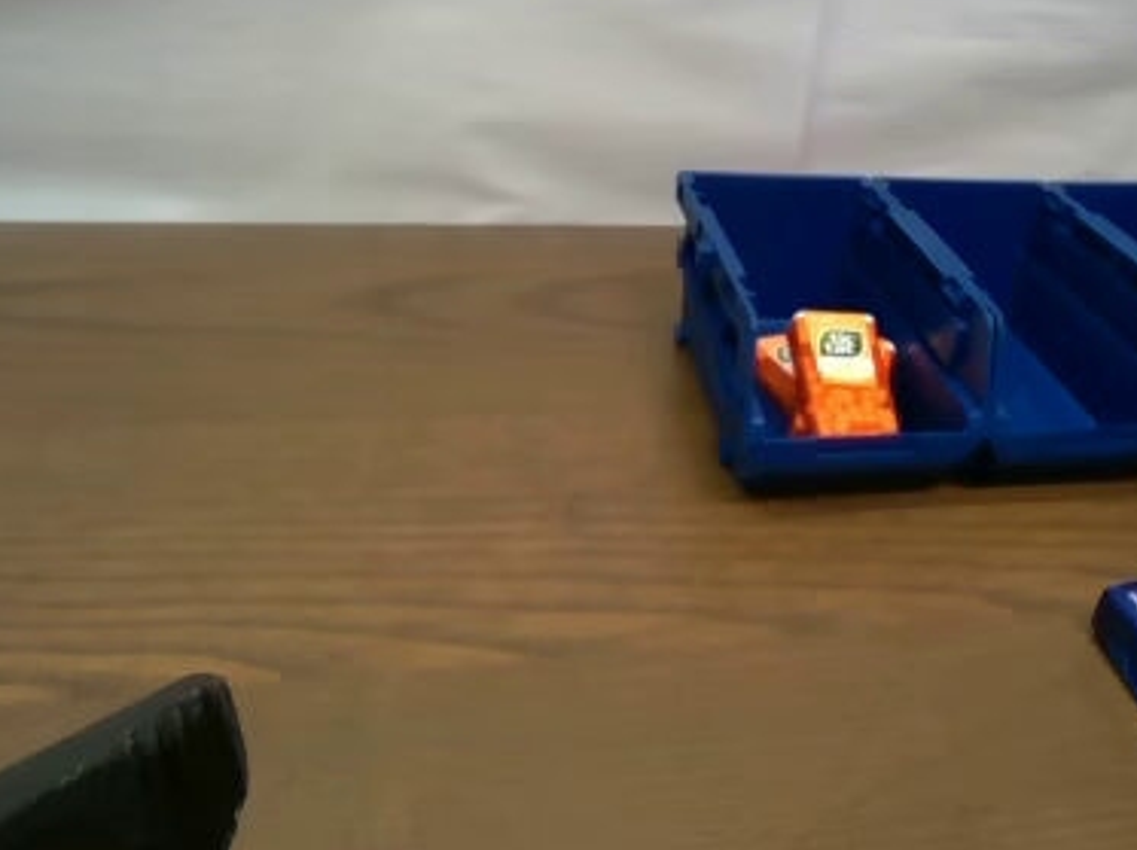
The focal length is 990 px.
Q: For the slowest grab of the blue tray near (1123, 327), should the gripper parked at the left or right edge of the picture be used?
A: left
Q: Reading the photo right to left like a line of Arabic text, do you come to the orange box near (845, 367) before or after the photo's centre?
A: before
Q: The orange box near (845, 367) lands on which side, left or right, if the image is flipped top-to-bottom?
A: right
